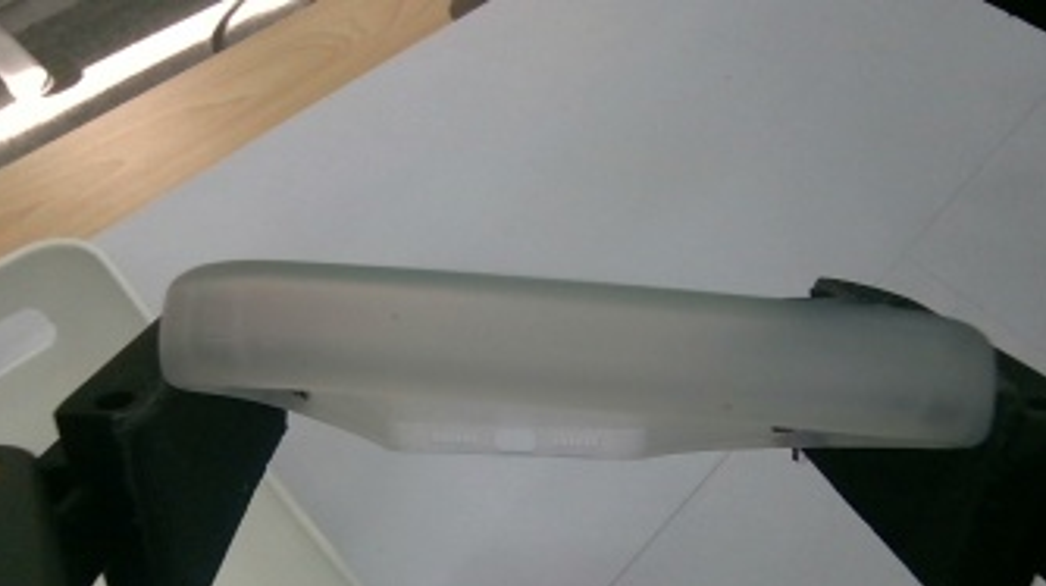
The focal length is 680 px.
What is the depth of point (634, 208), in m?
0.371
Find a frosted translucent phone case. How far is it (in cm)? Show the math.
Location: (446, 361)
Edges: (165, 344), (990, 397)
Span in pixels = √((990 - 165)² + (397 - 344)²) = 827 px
True span ≈ 8.3 cm
Distance from the camera = focal length · true span / span in pixels = 680 · 8.3 / 827 = 6.8 cm
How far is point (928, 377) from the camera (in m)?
0.067
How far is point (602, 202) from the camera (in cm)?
37.2
